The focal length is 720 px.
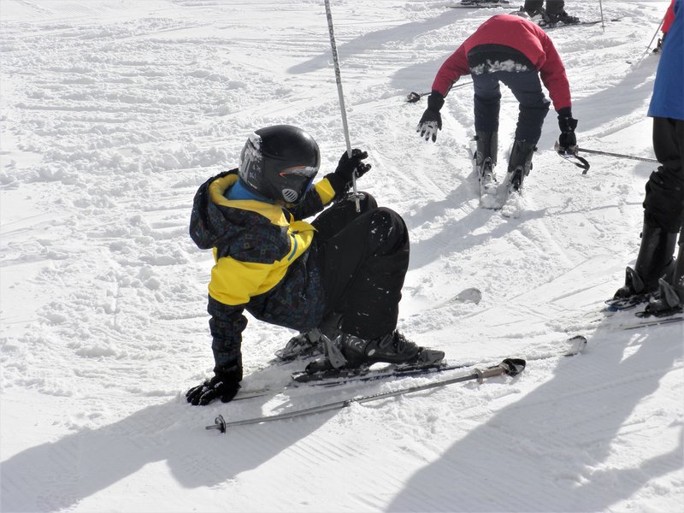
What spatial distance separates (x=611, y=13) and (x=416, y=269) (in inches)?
378

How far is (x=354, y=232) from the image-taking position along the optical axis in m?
3.53

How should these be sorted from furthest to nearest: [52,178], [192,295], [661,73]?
[52,178] > [192,295] > [661,73]

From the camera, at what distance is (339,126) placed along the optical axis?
26.5ft

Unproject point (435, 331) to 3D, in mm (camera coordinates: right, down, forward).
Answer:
(552, 441, 4238)

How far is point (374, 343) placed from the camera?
3652 mm

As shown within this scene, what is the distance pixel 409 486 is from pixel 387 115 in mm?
6079

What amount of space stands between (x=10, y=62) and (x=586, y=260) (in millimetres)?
9550

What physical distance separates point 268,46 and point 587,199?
23.2 feet

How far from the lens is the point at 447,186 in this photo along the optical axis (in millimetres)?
6484

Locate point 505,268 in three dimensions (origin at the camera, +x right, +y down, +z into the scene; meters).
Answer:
(1.14, 0.09, 4.99)

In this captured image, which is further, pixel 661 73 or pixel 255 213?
pixel 661 73

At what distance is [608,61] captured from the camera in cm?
976

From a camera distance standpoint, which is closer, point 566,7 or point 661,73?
point 661,73

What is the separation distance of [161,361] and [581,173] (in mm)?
4114

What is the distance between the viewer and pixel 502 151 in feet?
23.1

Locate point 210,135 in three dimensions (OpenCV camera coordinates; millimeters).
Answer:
(-1460, -1346, 8000)

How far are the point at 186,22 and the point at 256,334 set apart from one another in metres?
10.3

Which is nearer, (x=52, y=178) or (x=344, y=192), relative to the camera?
(x=344, y=192)

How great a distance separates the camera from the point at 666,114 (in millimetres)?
3775

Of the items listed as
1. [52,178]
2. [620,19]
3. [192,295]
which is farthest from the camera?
[620,19]

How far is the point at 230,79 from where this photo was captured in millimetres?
9820

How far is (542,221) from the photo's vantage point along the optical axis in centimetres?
568
